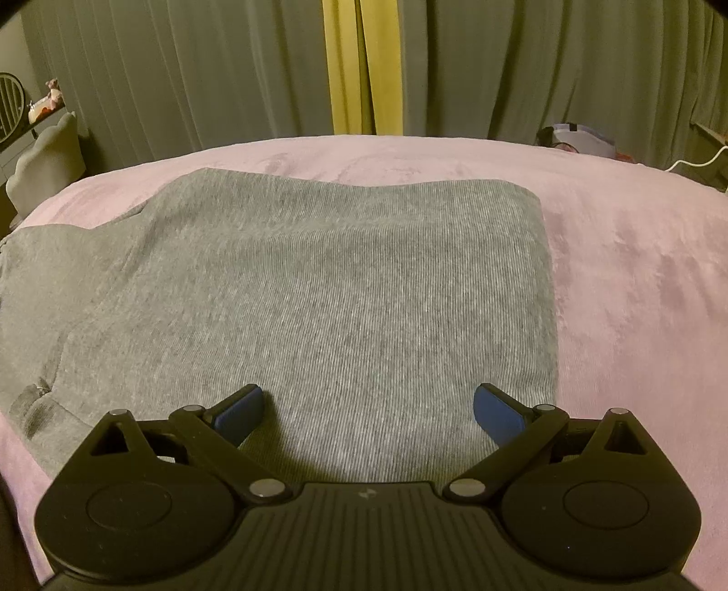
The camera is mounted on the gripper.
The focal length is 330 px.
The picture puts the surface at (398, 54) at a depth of 0.782 m.
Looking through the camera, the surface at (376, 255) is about 0.170 m away.
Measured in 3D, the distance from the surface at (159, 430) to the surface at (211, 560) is 0.051 m.
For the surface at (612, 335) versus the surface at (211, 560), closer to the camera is the surface at (211, 560).
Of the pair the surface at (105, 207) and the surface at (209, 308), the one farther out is the surface at (105, 207).
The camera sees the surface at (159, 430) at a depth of 0.074 m.
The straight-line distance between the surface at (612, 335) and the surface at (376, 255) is 0.140 m.
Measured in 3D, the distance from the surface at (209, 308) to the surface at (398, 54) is 0.970 m.
